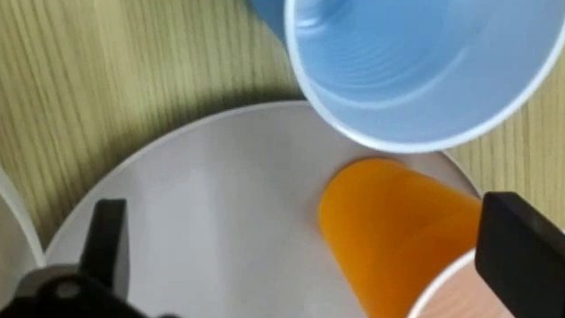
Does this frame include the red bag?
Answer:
no
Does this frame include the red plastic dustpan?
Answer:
no
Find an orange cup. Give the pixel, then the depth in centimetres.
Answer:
column 381, row 227, 28cm
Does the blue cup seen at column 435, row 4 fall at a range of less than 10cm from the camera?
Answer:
no
